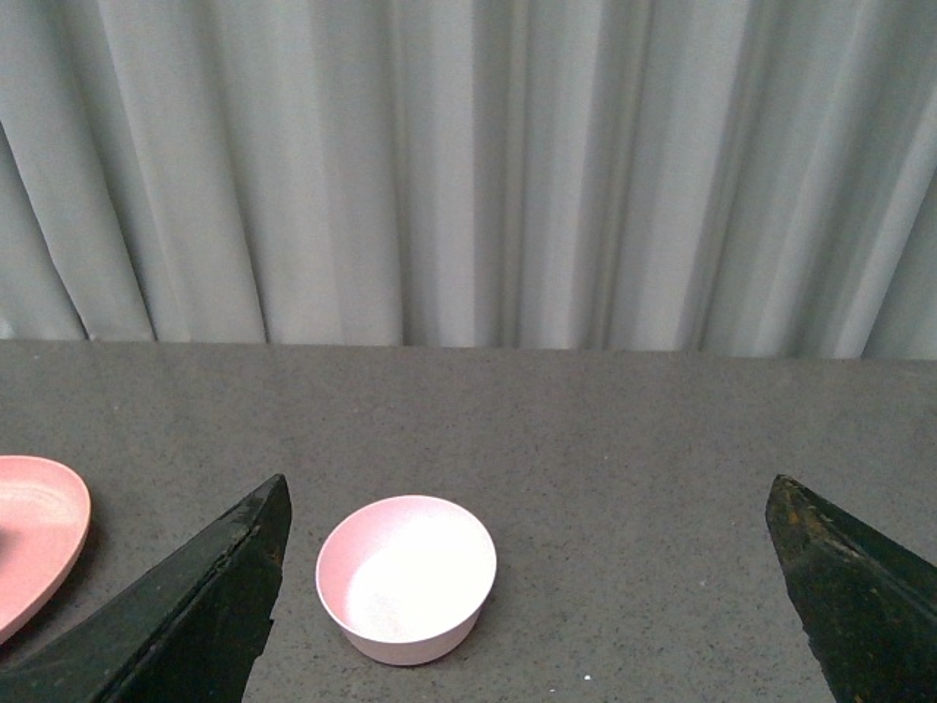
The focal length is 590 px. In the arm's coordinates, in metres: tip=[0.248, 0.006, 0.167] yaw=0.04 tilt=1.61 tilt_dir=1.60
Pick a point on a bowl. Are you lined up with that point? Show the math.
Bowl: pixel (406, 574)
Going straight down, the gripper lands: below the image
Gap right in the image ≈ -0.060 m
Gap up in the image ≈ 0.234 m
Image right, in the arm's axes = (cos(yaw), sin(yaw)) = (cos(0.04), sin(0.04)) = (0.999, 0.040)
Image up, in the arm's axes = (-sin(yaw), cos(yaw)) = (-0.040, 0.999)
Move = gap right * image right + gap up * image up = -0.060 * (0.999, 0.040) + 0.234 * (-0.040, 0.999) = (-0.069, 0.231) m
New position = tip + move = (0.248, 0.006) + (-0.069, 0.231) = (0.179, 0.237) m
Length of the move = sqrt((-0.069)^2 + 0.231^2) = 0.241 m
Lined up (within 0.02 m)? 0.241 >= 0.02, so no
